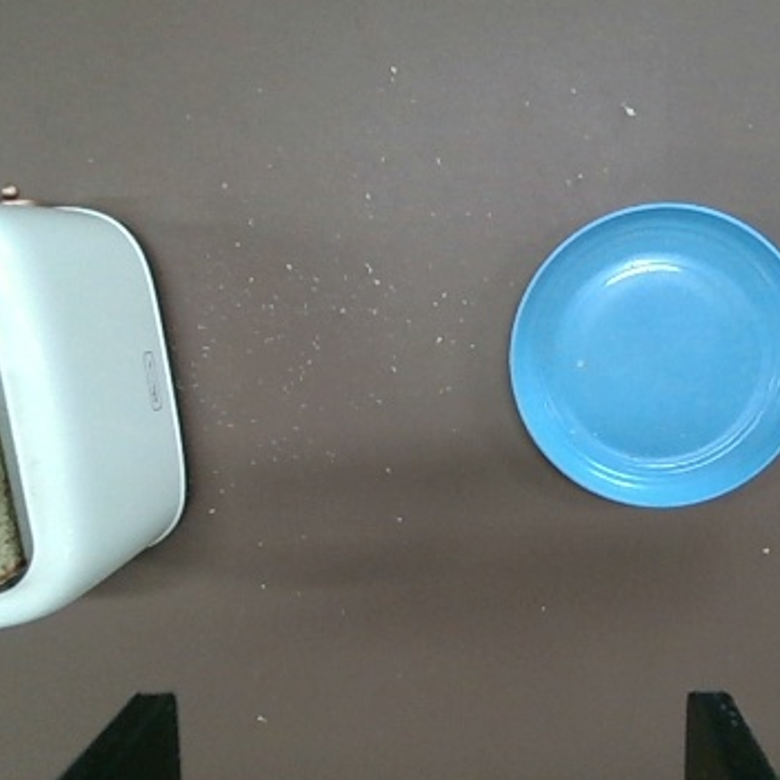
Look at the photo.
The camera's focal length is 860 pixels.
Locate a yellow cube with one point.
not visible
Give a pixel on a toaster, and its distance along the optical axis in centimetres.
column 83, row 376, 45.6 cm
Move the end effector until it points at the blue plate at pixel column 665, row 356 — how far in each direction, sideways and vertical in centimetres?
12.6 cm to the right, 4.5 cm up
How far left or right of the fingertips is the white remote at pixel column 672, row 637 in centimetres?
no white remote in this image
